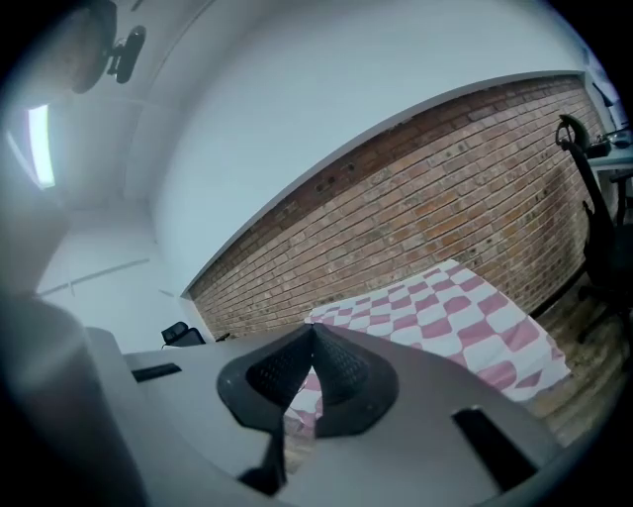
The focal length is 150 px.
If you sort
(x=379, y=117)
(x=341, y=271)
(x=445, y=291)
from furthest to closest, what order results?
(x=341, y=271) > (x=379, y=117) > (x=445, y=291)

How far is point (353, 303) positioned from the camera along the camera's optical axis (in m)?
0.750

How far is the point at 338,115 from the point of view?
1.673 ft

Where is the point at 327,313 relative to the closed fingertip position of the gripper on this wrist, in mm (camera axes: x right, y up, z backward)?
(63, -279, -665)

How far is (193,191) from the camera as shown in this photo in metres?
0.978

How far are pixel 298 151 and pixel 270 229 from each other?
495 mm

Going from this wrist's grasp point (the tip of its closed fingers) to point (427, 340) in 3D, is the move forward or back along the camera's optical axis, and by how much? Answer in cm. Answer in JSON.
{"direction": "forward", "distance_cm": 19.9}

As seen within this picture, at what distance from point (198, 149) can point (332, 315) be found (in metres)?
1.555

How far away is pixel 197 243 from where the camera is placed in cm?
107.8

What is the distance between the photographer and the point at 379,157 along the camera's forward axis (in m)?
0.613

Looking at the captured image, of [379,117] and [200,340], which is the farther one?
[200,340]

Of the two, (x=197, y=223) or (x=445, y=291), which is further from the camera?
(x=197, y=223)

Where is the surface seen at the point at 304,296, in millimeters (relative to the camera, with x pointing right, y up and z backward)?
(-86, -288, -939)

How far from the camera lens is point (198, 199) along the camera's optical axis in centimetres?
96.4

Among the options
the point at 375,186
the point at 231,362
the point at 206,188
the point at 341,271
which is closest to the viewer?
the point at 231,362

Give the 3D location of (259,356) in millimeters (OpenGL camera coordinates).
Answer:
(-25, -46, -55)

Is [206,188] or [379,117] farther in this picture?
[206,188]

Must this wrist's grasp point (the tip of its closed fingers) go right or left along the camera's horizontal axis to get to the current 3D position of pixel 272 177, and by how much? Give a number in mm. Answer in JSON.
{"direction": "left", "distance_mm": 218}

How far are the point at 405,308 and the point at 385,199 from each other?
1.583 feet

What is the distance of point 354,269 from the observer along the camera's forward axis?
777 millimetres

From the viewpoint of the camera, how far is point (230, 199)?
823 mm

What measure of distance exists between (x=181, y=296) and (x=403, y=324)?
2488 mm

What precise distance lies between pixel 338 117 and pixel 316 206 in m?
0.441

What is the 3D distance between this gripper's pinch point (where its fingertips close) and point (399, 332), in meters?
0.435

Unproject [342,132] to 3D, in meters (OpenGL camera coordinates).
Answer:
(0.105, 0.501, -0.525)

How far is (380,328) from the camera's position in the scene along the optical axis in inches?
18.15

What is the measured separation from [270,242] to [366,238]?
59.2 centimetres
